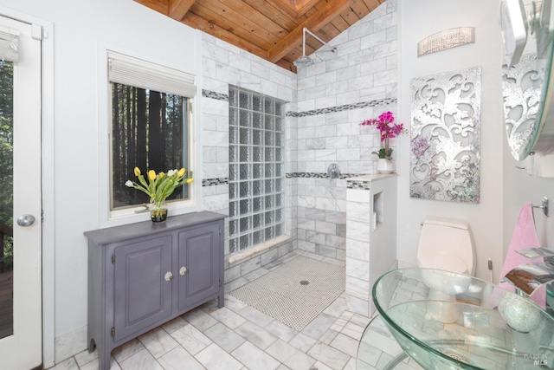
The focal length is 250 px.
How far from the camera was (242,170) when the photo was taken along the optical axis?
315 centimetres

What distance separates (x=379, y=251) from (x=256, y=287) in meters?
1.35

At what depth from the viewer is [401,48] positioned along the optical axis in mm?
2865

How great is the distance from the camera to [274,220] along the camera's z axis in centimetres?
363

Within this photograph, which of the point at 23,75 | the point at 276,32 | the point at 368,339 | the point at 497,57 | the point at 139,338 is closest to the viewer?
the point at 368,339

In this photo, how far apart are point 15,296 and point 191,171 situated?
1.50 meters

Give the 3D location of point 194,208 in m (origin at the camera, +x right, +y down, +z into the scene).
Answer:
(-0.84, 0.24, 2.53)

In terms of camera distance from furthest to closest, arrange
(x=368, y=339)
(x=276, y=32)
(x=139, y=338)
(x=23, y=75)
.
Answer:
(x=276, y=32), (x=139, y=338), (x=23, y=75), (x=368, y=339)

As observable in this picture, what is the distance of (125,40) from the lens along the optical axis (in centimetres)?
201

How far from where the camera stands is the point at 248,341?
6.25 ft

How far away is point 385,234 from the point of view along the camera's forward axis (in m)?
2.59

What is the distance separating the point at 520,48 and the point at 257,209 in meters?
2.97

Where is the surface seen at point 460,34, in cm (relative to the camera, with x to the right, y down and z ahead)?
(183, -150, 248)

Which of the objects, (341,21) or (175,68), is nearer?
(175,68)

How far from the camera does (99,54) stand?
6.15 feet

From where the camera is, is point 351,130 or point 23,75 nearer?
point 23,75

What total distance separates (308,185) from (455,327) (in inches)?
113

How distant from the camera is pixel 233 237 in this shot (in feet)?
9.98

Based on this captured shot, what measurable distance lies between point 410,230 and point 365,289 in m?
1.04

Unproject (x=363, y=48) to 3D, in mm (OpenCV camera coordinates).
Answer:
(1089, -1712, 3125)

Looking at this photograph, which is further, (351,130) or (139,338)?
(351,130)

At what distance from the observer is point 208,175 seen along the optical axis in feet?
8.66

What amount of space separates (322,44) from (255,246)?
291 centimetres
